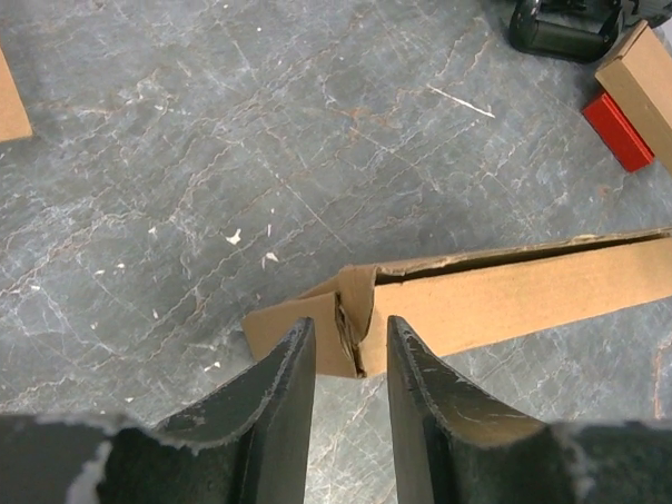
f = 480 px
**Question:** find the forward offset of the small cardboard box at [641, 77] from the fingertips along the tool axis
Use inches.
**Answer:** 12.9 inches

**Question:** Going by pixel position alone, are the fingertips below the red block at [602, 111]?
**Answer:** yes

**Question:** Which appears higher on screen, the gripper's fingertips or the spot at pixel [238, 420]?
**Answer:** the gripper's fingertips

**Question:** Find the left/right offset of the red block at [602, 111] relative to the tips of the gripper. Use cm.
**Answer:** right 23.9 centimeters

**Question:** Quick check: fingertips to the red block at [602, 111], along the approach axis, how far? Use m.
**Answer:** 0.322 meters

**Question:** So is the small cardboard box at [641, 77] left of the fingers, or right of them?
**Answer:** right

